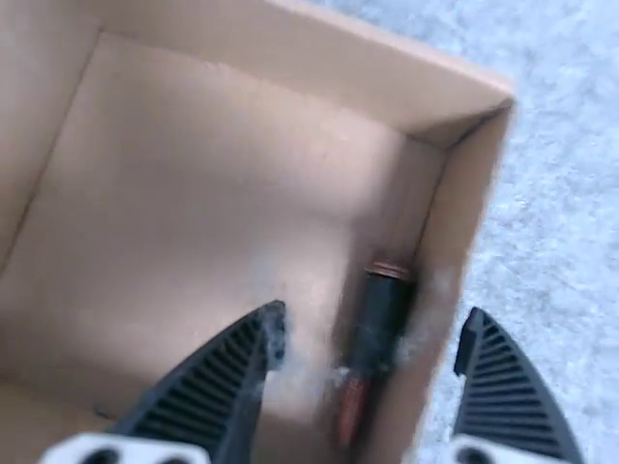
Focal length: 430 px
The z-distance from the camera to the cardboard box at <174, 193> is 7.1 in.
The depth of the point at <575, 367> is 7.2 in.
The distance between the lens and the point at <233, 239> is 7.0 in.
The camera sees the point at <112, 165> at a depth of 7.1 in.
